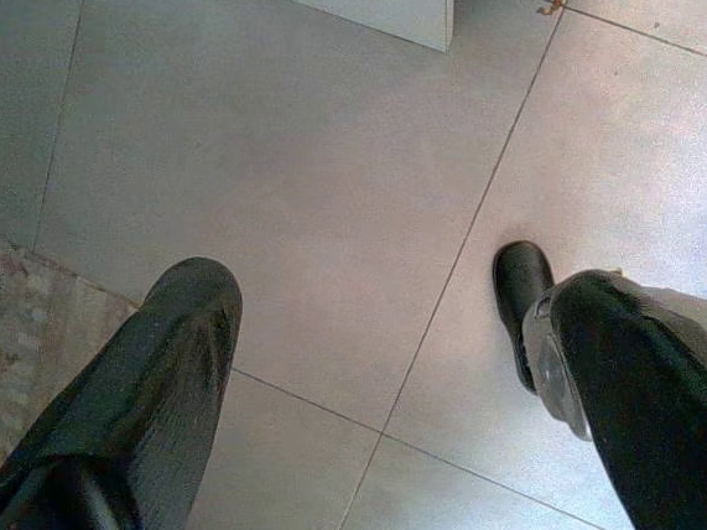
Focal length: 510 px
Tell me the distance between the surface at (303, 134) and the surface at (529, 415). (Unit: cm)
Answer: 46.0 centimetres
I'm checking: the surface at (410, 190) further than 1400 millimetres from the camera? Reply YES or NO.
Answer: NO
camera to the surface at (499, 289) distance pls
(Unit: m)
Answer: 0.620 metres
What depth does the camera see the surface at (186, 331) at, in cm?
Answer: 7.5 centimetres
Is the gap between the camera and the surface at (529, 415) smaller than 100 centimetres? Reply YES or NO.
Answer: YES
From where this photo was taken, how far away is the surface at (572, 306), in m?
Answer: 0.096 metres
